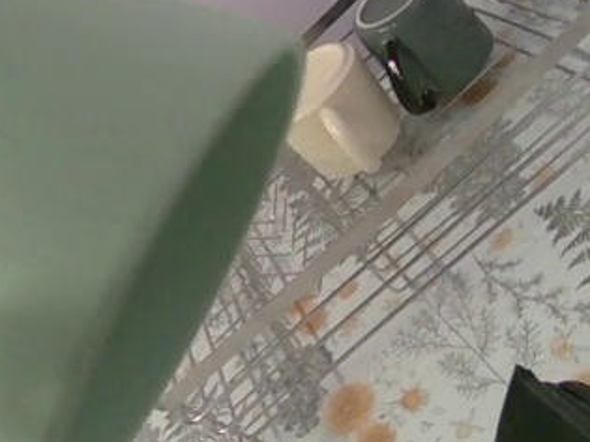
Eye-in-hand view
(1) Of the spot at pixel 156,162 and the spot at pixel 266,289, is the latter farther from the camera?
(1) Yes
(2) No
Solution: 1
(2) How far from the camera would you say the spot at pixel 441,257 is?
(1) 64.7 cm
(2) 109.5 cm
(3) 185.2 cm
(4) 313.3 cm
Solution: 1
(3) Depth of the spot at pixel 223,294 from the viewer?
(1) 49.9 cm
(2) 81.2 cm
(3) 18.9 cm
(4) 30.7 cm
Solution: 2
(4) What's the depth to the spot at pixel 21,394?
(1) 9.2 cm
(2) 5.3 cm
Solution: 1
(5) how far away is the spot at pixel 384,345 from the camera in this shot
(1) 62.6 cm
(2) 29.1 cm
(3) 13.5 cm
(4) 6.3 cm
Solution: 1
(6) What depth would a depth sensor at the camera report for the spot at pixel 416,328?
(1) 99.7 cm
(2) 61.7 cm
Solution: 2
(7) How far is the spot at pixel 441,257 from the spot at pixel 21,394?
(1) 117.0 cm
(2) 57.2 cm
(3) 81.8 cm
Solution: 2
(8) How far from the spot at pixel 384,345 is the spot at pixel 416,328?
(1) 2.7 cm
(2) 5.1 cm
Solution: 1
